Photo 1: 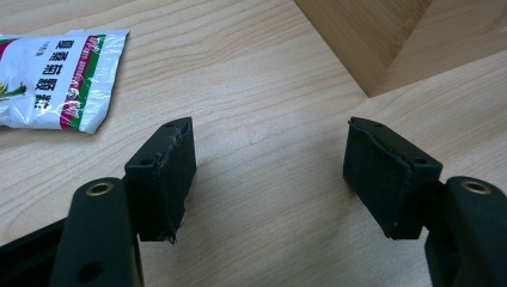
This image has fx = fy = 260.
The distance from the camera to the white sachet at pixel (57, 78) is 11.2 cm.
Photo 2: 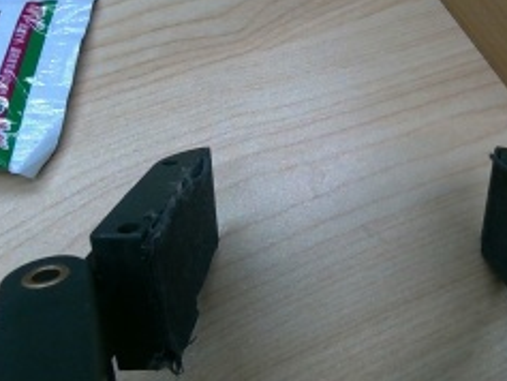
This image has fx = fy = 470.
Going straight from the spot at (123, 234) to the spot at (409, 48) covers 9.8 cm.
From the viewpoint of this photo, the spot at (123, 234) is 6.6 cm away.
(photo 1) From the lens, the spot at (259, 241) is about 9.4 cm away.
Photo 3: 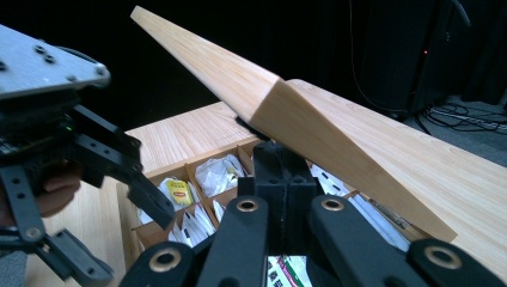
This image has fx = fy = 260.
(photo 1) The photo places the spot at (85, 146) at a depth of 10.8 cm.
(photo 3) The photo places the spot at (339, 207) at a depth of 7.2 cm.
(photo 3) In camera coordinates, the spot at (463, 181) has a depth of 35.4 cm.
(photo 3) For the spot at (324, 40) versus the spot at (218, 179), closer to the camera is the spot at (218, 179).
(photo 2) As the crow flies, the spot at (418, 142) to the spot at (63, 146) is 8.9 cm.
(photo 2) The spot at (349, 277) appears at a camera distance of 10.0 cm.
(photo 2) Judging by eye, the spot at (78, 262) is 6.8 cm from the camera.
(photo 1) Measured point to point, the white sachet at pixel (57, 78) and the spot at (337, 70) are 12.9 cm apart.
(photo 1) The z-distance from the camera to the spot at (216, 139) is 11.1 cm.
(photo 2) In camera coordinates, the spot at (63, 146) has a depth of 12.4 cm.
